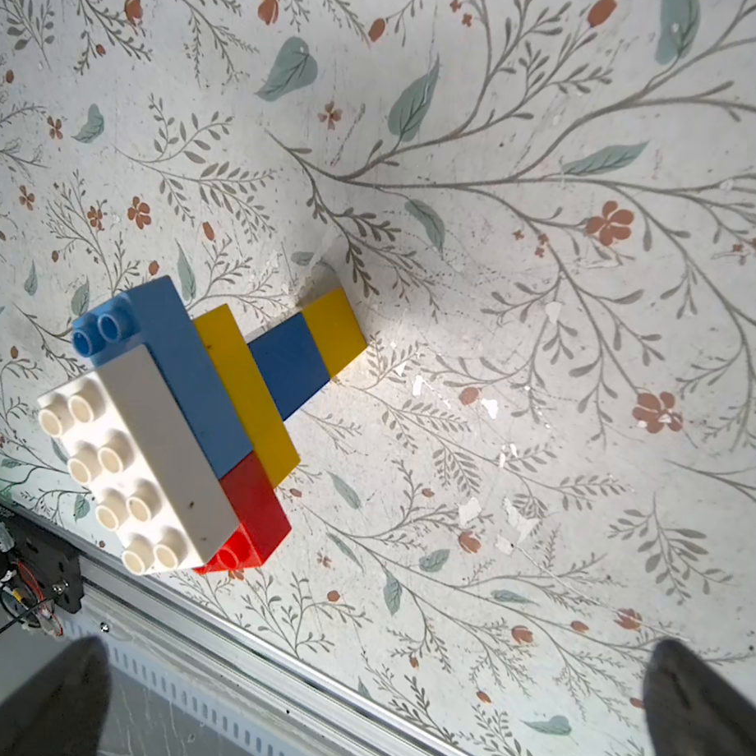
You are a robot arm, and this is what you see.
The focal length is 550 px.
Input: In a mirror-image copy of the picture, is the blue building block at x=287, y=355 farther right than the white lego brick at x=117, y=423?
Output: No
Input: With x increasing toward the image's left edge, which of the blue building block at x=287, y=355 or the white lego brick at x=117, y=423 has the smaller x?
Output: The blue building block
